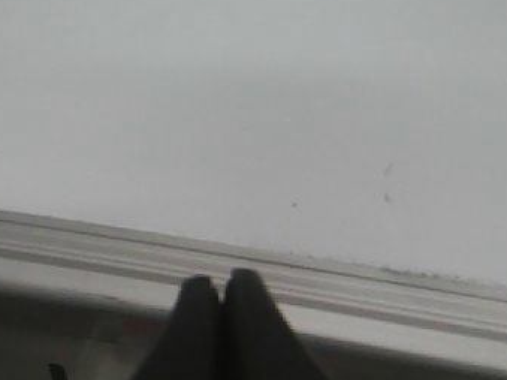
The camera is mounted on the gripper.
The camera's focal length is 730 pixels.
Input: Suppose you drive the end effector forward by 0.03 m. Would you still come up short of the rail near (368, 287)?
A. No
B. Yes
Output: B
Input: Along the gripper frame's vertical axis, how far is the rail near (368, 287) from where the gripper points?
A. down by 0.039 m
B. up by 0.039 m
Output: A
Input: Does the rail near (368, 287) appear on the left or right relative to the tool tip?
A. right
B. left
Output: A
